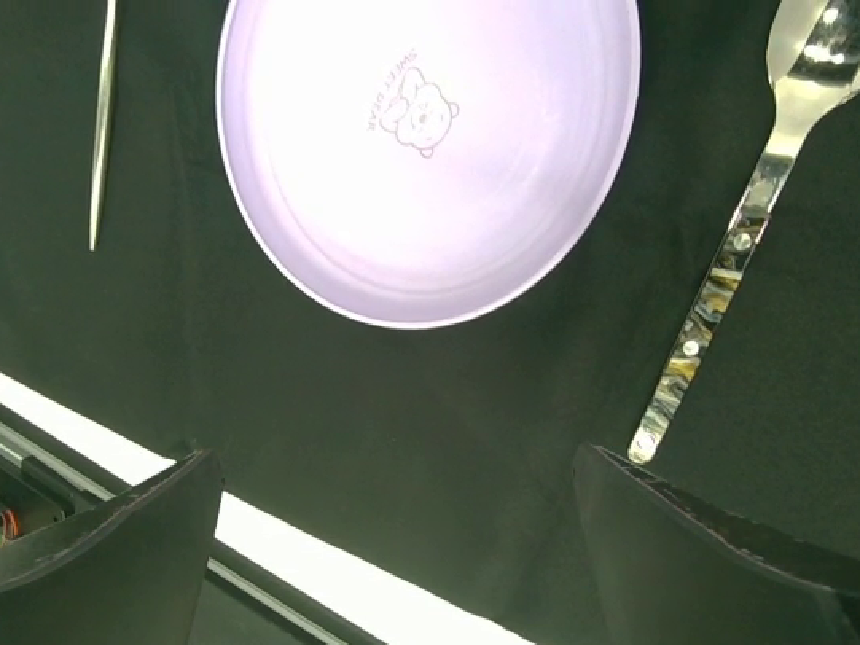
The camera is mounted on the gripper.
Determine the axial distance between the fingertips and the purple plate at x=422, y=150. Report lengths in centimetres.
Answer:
Roughly 19.0 centimetres.
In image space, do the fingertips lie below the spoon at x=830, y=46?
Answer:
Yes.
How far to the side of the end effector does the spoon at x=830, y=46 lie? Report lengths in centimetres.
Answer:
I'd say 14.9 centimetres right.
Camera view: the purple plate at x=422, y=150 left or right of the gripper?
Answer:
Right.
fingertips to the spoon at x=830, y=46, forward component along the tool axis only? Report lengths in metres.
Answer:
0.145 metres in the pointing direction.
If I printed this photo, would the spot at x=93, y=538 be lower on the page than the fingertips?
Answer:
Yes.
